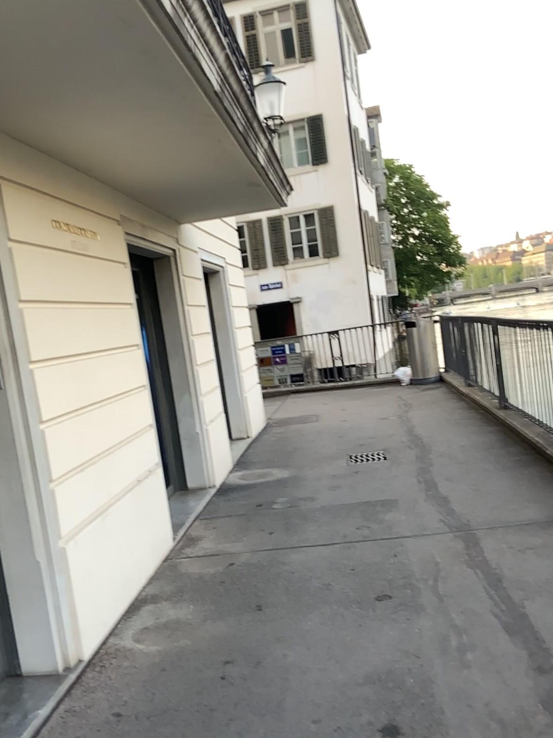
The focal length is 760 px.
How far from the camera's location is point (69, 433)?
12.4 ft

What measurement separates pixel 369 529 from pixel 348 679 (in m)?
2.02

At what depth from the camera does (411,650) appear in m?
3.13

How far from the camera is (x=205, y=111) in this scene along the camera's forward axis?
3.43 m

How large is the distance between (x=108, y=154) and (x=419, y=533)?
9.39ft

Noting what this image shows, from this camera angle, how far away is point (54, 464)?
11.6 feet

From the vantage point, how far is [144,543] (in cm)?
461

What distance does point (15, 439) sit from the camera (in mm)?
3284

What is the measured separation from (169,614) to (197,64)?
262 centimetres

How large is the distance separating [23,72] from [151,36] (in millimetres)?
512

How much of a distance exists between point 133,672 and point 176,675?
0.22 metres

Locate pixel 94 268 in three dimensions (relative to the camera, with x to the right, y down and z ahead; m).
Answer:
(-1.06, -0.58, 4.43)

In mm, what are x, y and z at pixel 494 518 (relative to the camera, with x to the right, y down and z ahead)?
(1370, 942, 4752)

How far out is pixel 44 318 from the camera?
12.0 ft

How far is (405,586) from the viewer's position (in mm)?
3851

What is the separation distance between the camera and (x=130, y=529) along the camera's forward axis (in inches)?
174

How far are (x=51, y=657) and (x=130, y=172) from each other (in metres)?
2.73

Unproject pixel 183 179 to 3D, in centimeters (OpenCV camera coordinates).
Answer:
(-60, -123, 500)
